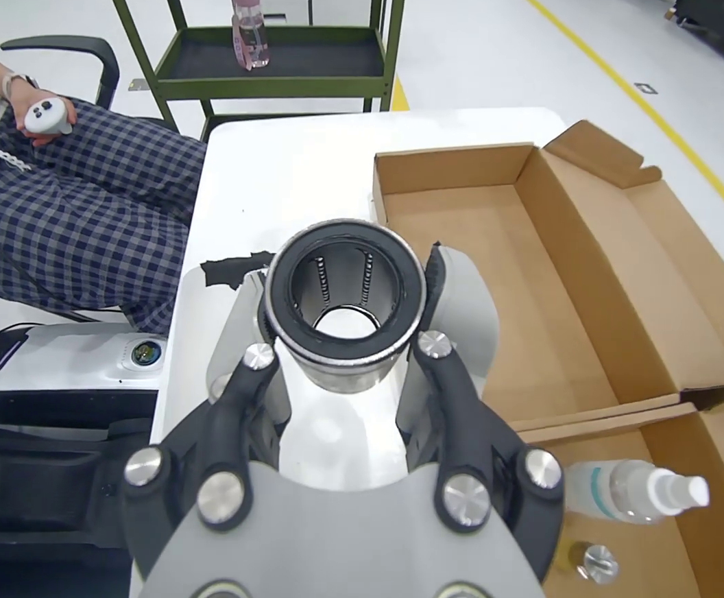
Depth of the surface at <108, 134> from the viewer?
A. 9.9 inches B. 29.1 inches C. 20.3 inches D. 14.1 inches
C
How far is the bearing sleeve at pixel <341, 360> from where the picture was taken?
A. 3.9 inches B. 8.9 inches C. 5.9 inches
A
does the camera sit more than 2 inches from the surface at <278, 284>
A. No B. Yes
B
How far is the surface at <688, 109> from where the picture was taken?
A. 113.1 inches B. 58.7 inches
B
